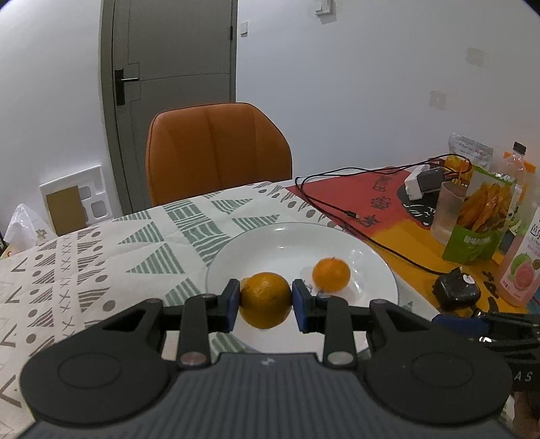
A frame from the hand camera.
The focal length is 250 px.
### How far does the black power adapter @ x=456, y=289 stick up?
26 mm

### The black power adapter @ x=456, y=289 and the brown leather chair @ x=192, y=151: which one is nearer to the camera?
the black power adapter

